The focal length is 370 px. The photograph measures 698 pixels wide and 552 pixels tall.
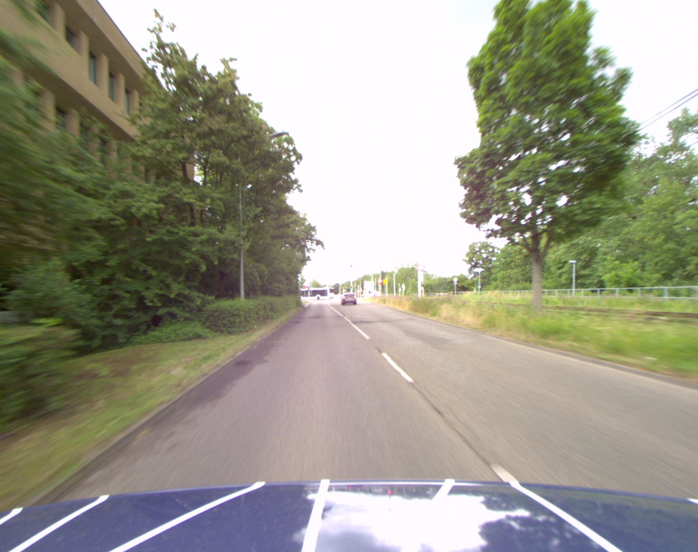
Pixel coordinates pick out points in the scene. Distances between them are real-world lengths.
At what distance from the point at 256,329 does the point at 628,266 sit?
33391mm

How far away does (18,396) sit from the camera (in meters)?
3.78

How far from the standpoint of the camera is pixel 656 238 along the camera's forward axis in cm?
3045

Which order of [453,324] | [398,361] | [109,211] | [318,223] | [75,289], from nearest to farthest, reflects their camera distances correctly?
1. [398,361]
2. [109,211]
3. [75,289]
4. [453,324]
5. [318,223]

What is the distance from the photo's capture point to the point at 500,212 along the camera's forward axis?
11.5 m

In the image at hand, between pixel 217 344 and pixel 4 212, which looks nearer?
pixel 4 212

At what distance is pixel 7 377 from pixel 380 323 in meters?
16.5

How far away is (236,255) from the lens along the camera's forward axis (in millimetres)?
15306

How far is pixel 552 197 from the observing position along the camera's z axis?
10.8 meters

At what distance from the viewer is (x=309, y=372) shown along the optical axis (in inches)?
302

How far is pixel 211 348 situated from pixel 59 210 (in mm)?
6247

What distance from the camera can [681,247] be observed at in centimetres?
3175

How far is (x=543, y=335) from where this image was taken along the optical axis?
993cm

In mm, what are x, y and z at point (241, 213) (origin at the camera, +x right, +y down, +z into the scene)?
(-4524, -2555, 15097)

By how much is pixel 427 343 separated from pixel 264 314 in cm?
957

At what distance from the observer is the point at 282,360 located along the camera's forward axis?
9.15m

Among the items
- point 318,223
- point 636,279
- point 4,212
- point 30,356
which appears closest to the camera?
point 30,356

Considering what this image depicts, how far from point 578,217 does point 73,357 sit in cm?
1224

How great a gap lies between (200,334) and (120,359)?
3287 millimetres

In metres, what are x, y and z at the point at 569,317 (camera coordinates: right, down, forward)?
(7.02, 1.37, 12.28)

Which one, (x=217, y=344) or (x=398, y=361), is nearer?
(x=398, y=361)

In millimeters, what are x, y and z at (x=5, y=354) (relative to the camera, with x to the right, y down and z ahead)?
(-3496, 790, 3476)

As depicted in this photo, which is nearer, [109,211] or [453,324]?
[109,211]
